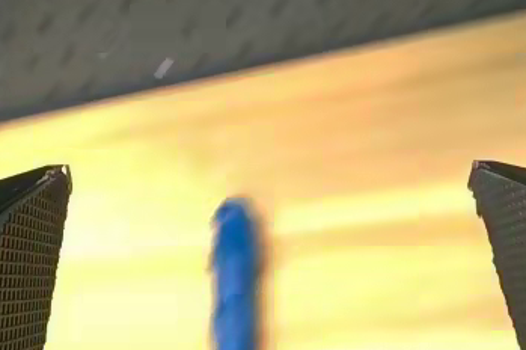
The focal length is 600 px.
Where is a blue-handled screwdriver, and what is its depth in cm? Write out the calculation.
Pixel: (232, 303)
Edge pixels: (216, 343), (257, 343)
Apparent size = 257 − 216 = 41 px
Actual size ≈ 1.7 cm
Distance from the camera = focal length × actual size ÷ apparent size = 600 × 1.7 ÷ 41 = 24.9 cm
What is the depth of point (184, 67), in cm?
35.5
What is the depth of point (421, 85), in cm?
29.9
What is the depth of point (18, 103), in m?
0.40
